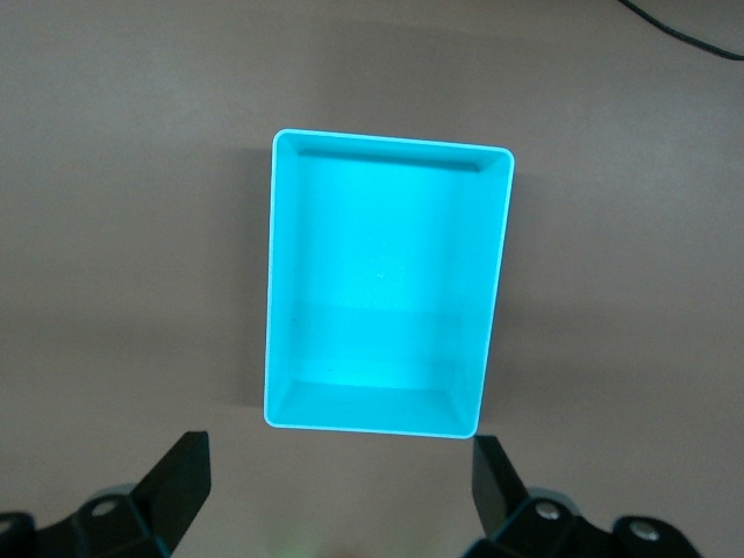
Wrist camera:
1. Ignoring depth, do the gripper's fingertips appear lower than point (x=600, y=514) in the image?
no
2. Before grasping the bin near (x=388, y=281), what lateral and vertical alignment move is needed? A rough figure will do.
right 3 cm, up 1 cm
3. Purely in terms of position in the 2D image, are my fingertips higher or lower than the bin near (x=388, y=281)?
lower
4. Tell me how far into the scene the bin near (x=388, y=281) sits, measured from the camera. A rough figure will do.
57 cm
